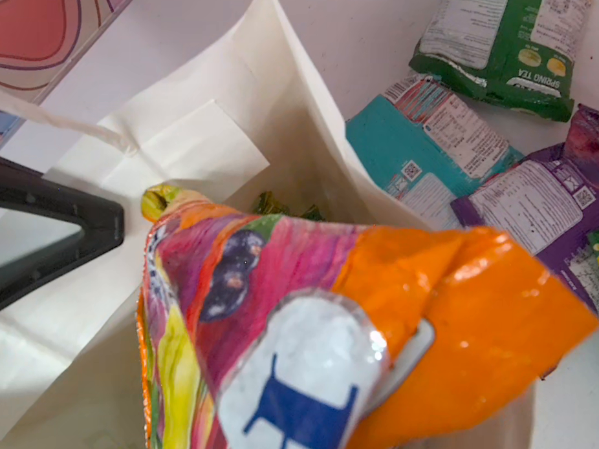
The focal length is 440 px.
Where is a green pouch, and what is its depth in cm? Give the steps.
Position in the image: (502, 36)
Edges: (439, 5), (580, 39)
Size in the image = √((580 - 439)² + (39 - 5)²) = 145 px
True size ≈ 12.0 cm
Depth = focal length × true size / size in the image = 440 × 12.0 / 145 = 36.4 cm
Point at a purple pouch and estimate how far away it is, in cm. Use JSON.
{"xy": [588, 184], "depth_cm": 30.8}
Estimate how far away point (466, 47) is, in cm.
37.6
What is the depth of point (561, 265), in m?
0.305
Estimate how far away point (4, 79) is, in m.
0.517
